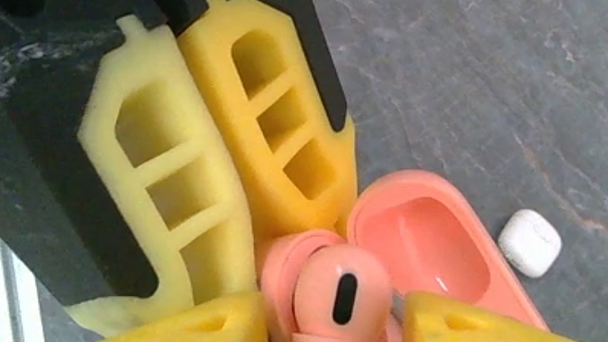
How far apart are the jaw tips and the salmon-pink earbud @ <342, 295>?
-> 0.006 meters
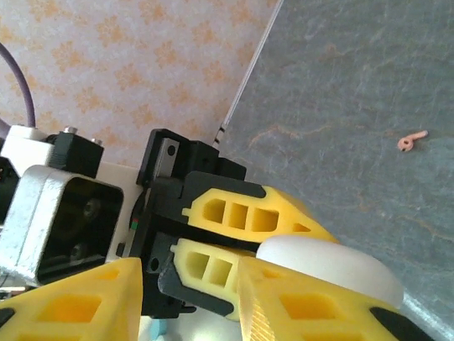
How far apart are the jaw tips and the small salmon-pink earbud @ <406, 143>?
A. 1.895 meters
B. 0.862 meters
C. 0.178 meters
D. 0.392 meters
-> D. 0.392 meters
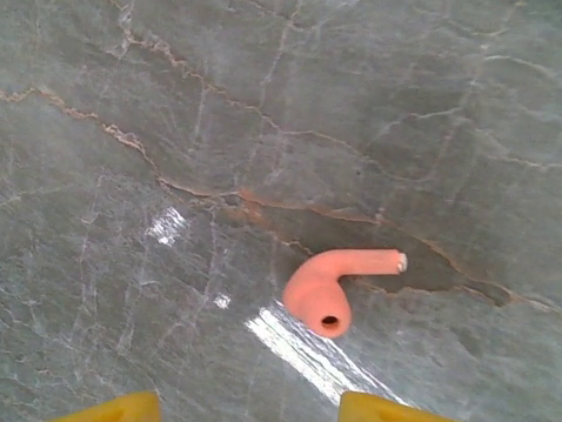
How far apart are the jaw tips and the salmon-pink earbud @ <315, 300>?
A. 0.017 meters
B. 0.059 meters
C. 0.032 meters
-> C. 0.032 meters
